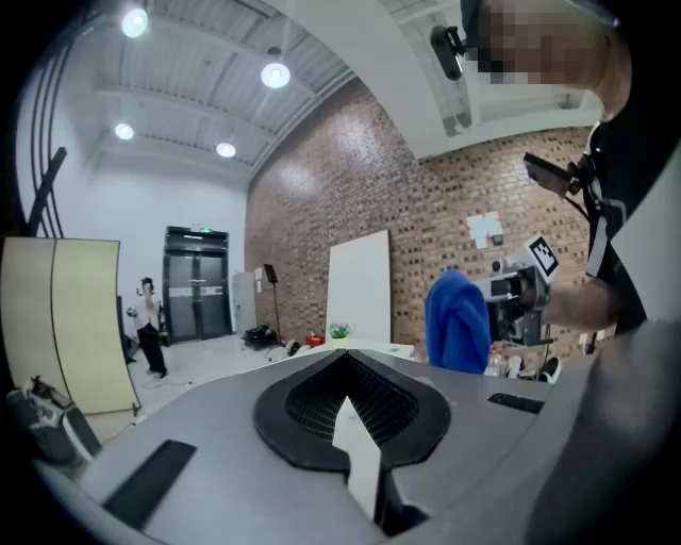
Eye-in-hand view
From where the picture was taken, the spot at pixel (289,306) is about 9.8ft away.
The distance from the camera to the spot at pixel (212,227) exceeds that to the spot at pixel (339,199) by 5.7ft.
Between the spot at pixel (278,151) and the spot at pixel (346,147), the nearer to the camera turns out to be the spot at pixel (346,147).
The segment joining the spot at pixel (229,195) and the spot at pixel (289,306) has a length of 14.6ft.
